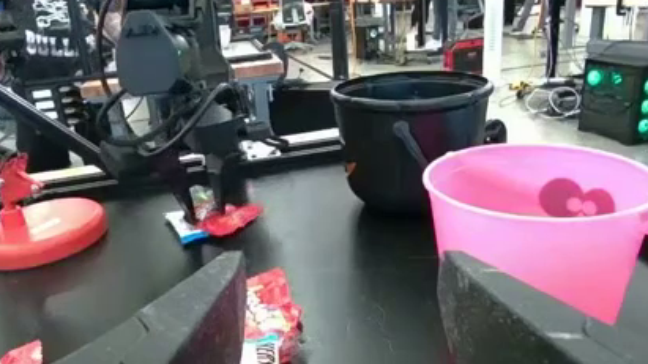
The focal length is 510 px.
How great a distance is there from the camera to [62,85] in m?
1.968

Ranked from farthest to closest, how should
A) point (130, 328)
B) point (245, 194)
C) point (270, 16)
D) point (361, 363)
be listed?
point (270, 16)
point (245, 194)
point (361, 363)
point (130, 328)

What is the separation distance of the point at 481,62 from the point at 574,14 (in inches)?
37.56

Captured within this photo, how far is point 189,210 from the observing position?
22.39 inches

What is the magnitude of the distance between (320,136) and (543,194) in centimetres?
48.7

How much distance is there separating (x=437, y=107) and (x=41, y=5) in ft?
6.169

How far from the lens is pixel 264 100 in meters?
2.061

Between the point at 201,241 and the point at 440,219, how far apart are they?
0.988 ft

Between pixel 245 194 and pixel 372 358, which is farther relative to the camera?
pixel 245 194

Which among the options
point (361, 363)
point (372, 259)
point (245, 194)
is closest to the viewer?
point (361, 363)

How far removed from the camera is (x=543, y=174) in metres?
0.416

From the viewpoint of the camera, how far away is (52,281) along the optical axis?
0.499 meters

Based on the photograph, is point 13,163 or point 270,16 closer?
point 13,163

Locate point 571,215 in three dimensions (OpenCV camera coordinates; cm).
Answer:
(19.0, 2.6, 40.6)

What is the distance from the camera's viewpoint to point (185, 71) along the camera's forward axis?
475 millimetres

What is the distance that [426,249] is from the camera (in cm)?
50.3

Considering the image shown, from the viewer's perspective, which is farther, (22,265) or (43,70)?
(43,70)

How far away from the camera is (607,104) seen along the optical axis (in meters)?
3.349

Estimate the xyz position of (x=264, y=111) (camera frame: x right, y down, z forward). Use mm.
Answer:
(-248, -290, 2103)

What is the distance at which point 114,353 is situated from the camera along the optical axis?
6.2 centimetres

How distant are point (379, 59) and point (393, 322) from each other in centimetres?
479.2

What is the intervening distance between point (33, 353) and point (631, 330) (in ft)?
1.439

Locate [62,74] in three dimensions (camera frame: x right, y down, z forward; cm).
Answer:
(-104.1, -42.6, 198.4)
